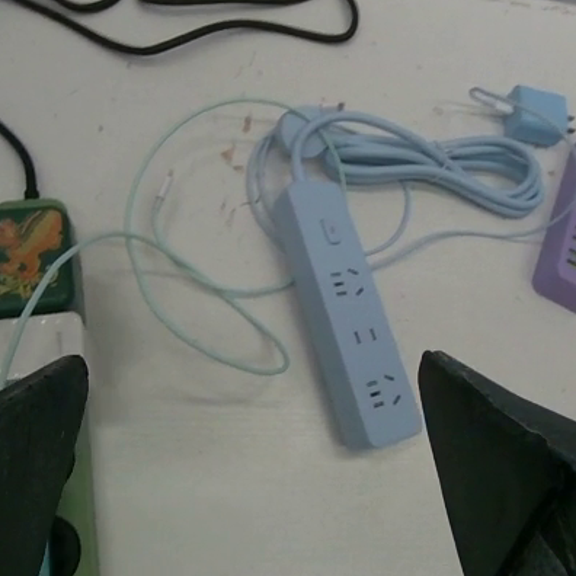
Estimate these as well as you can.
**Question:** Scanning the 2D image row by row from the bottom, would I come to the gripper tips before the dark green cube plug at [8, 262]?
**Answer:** Yep.

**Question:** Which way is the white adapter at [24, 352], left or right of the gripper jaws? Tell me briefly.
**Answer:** Left, I think.

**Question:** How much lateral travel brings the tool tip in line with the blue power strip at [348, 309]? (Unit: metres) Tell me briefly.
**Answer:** Roughly 0.047 meters right for the blue power strip at [348, 309].

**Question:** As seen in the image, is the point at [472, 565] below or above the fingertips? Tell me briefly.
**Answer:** In the image, the point at [472, 565] is below the fingertips.

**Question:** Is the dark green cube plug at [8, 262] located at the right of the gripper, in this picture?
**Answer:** nope

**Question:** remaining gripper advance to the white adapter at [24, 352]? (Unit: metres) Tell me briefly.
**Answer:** 0.061 meters along the approach axis.

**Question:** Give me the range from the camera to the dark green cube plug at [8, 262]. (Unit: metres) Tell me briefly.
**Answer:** Roughly 0.266 meters from the viewpoint.

